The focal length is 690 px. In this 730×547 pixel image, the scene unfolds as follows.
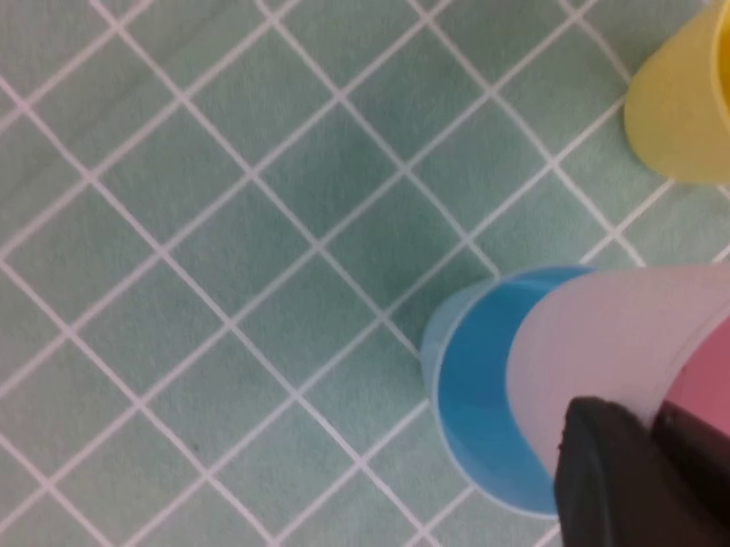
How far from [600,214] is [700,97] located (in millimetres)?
68

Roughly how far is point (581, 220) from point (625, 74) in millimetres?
63

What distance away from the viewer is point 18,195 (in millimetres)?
288

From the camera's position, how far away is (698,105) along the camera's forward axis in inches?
9.23

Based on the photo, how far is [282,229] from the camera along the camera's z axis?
28.9 centimetres

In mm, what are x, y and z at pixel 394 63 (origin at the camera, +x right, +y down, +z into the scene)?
(11, -90, 288)

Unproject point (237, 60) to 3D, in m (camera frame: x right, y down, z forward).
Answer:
(-0.053, -0.091, 0.288)

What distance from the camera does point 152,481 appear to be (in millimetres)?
291

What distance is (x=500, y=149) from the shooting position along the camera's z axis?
11.38 inches

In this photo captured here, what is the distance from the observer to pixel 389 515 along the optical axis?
0.958 feet

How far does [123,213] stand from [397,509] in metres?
0.168

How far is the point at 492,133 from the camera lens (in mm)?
289

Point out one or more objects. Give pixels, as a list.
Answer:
- blue cup [479, 389]

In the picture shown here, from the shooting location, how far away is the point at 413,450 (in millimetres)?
291

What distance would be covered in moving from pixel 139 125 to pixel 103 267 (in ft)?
0.198
